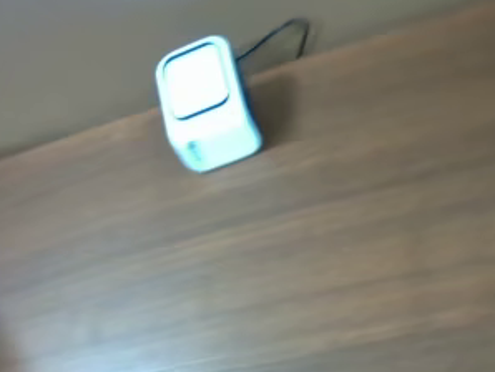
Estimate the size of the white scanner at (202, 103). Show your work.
Real span ≈ 13.9 cm
Edge pixels: (184, 46), (223, 164)
Apparent span = √((223 - 184)² + (164 - 46)²) = 124 px
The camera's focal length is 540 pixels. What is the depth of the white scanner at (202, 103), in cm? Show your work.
Distance = focal length × real span / apparent span = 540 × 13.9 / 124 = 60.5 cm
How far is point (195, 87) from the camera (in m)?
0.59
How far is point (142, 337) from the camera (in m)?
0.53
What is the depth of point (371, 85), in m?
0.61
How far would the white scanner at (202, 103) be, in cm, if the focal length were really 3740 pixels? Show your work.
Distance = focal length × real span / apparent span = 3740 × 13.9 / 124 = 419.2 cm
